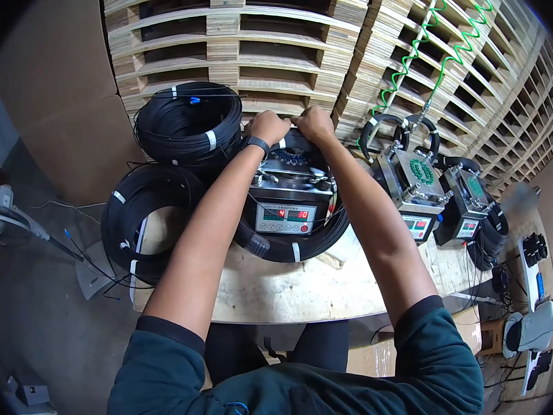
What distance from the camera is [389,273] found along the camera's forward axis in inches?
9.84

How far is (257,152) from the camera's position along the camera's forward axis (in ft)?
1.22

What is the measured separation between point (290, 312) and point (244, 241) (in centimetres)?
25.8

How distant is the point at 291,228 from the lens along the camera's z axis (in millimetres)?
569

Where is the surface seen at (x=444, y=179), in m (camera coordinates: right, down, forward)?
(0.758, -0.136, 0.738)

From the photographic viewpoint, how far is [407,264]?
0.24 metres

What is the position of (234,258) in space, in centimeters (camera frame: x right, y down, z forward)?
(-12.8, 15.5, 63.3)

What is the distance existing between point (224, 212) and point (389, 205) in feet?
0.80

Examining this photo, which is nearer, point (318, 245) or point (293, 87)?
point (318, 245)

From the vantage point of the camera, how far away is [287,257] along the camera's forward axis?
538 millimetres

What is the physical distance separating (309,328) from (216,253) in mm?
544

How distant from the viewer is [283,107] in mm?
945

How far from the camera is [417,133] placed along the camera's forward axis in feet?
3.24

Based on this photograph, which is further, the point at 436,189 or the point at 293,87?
the point at 293,87

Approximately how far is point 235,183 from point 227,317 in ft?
1.37

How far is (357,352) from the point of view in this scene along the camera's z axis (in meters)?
0.64

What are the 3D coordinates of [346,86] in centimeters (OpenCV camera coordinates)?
(32.5, -57.4, 84.6)

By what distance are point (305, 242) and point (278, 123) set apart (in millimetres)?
306

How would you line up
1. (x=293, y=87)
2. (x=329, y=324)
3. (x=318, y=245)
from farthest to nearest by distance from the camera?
(x=293, y=87), (x=329, y=324), (x=318, y=245)

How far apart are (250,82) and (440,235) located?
1089mm

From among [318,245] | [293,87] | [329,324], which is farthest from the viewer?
[293,87]

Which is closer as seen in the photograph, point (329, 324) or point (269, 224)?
point (269, 224)

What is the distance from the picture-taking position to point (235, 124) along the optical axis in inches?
22.64
